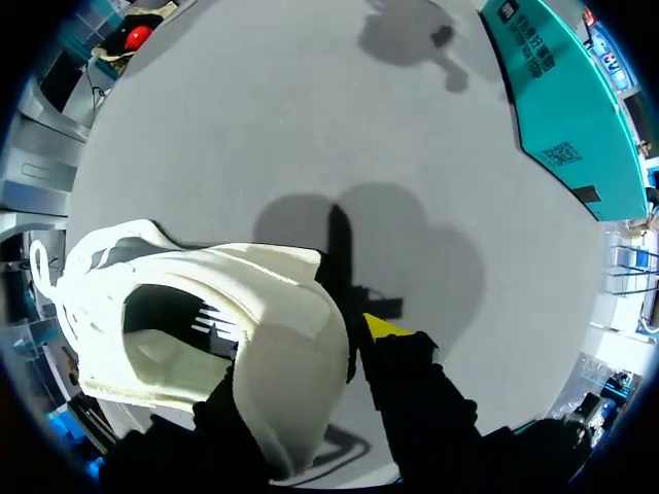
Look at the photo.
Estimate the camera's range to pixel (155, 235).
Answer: about 5.9 inches
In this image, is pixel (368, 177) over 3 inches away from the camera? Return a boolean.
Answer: true
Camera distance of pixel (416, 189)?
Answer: about 6.2 inches
